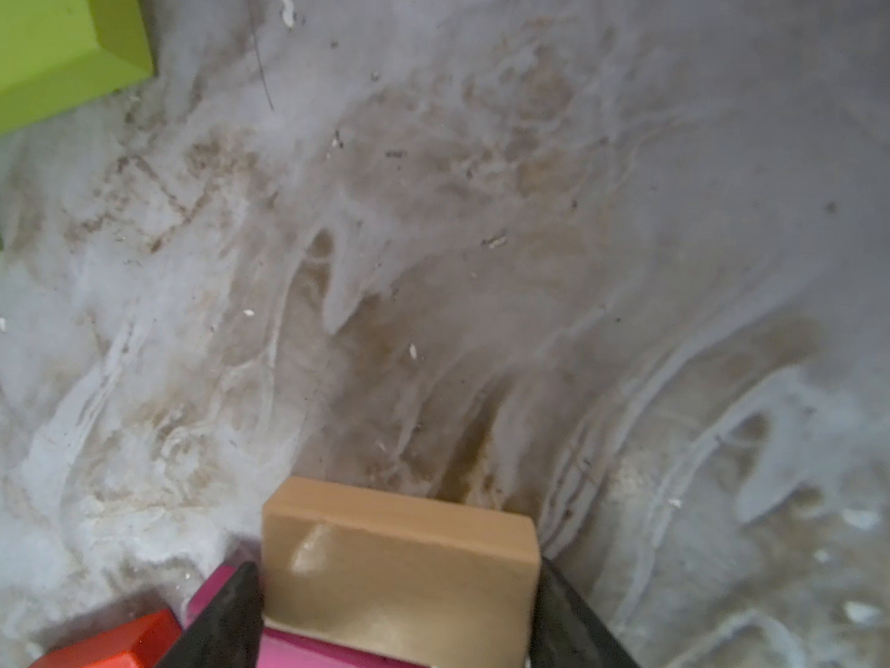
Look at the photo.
the tan block distance from viewpoint = 8.5 centimetres
max dimension of the tan block = 5.7 centimetres
